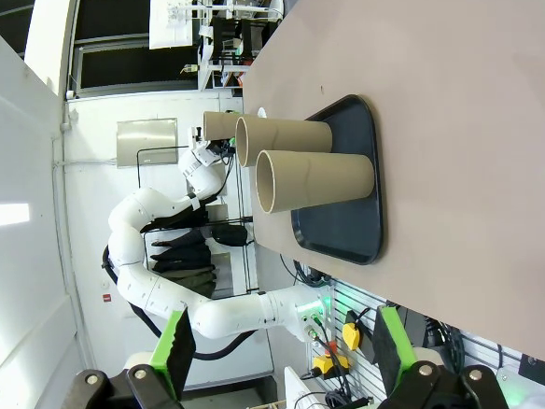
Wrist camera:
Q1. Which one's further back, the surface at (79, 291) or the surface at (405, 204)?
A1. The surface at (79, 291)

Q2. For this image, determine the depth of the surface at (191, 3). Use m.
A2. About 3.01m

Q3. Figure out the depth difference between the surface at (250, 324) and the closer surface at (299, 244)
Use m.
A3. About 0.20m

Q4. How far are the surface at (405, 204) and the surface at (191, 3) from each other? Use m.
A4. About 3.47m

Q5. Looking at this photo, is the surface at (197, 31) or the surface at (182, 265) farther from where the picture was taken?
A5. The surface at (182, 265)

